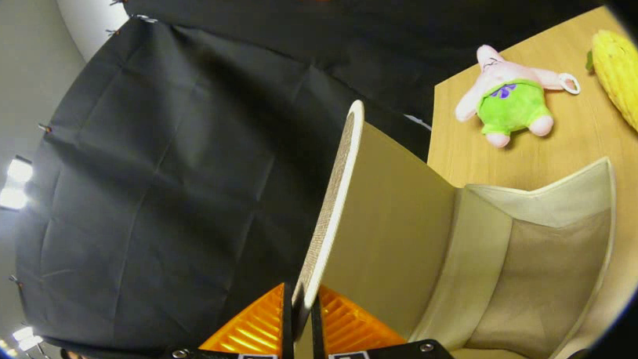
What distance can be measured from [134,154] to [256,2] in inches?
29.56

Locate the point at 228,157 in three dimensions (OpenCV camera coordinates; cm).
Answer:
(-30.9, -8.8, 84.1)

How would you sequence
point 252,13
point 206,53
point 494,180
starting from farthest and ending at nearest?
point 206,53, point 252,13, point 494,180

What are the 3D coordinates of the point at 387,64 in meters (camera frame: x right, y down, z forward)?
(0.262, -0.484, 0.842)

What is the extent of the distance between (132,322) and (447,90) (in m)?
1.325

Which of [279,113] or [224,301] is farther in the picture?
[279,113]

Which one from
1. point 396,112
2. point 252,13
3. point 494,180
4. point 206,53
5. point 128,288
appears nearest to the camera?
point 494,180

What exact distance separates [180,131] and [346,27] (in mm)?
710

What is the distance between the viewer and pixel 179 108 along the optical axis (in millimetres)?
817

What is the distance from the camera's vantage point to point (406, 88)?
0.935 metres

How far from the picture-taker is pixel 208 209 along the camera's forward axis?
0.781 metres

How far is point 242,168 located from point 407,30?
29.85 inches

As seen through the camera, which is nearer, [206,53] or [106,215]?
[106,215]

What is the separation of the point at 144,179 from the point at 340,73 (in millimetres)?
883

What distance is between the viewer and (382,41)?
72.9 cm

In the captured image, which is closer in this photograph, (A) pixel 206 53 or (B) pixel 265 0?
(B) pixel 265 0

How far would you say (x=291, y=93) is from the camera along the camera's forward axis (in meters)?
0.958

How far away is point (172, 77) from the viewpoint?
82.9 centimetres

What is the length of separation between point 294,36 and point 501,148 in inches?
32.09

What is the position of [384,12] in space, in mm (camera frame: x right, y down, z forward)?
(209, -566, 595)

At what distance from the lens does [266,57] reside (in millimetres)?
924

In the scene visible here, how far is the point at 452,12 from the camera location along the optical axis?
0.482m

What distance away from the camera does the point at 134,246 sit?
66.1 cm
